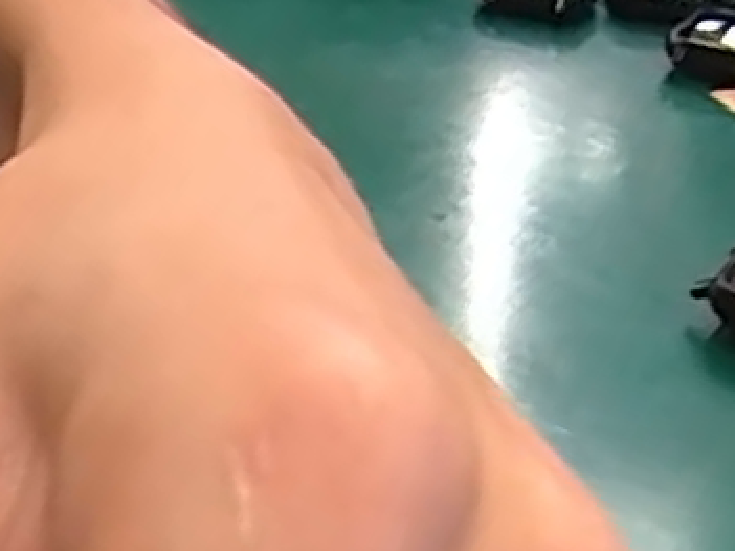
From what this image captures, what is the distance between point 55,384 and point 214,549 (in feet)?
0.105

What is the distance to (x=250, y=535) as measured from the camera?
0.255ft

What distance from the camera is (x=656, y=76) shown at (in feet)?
1.218

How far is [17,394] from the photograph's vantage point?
10.7 centimetres

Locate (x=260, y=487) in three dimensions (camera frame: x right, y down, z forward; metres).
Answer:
(-0.007, 0.014, 0.078)

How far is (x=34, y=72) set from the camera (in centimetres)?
17.9

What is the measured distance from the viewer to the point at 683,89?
0.364 metres

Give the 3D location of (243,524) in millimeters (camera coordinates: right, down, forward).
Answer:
(-8, 16, 78)

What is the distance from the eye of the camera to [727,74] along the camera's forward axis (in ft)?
1.193

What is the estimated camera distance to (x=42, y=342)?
0.348 feet

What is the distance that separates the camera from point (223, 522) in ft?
0.255

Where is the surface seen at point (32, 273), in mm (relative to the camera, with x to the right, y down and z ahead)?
(-32, 0, 115)

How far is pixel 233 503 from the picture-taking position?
7.8 cm
